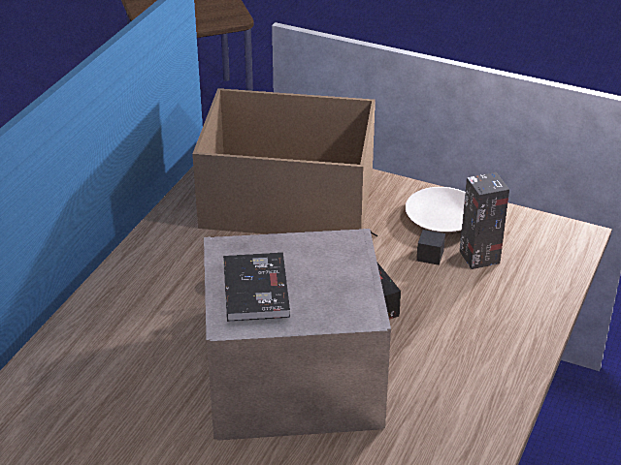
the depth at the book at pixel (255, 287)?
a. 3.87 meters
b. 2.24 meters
b
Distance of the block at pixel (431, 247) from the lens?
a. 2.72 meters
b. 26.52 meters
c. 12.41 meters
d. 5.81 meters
a
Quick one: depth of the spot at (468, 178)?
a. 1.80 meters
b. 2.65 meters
b
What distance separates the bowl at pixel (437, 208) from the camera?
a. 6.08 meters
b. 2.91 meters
b
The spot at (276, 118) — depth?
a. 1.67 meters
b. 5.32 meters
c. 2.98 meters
c
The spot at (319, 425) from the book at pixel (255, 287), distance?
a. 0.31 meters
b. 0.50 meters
a
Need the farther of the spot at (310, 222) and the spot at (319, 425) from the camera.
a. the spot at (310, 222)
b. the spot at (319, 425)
a
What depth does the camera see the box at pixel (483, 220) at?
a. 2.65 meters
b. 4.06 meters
a
